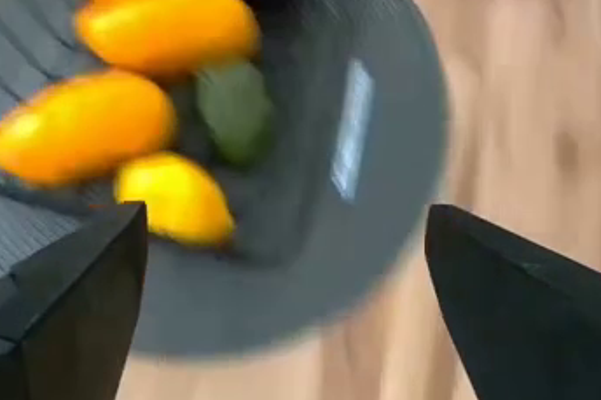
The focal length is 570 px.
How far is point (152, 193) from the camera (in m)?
0.325
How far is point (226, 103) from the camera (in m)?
0.350
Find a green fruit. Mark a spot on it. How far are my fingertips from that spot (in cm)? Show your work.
Where the fingertips would meet: pixel (298, 231), depth ≈ 11.0 cm
Green fruit: pixel (233, 100), depth ≈ 35.1 cm
Ahead = object depth - fingertip depth = 35.1 - 11.0 = 24.1 cm
Right of the fingertips ≈ -1.8 cm
Down from the fingertips ≈ -3.9 cm
Distance = √(ahead² + right² + down²) = √(24.1² + (-1.8)² + (-3.9)²) = 24.5 cm
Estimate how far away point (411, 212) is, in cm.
37.6
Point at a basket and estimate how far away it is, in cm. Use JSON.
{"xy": [331, 203], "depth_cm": 37.5}
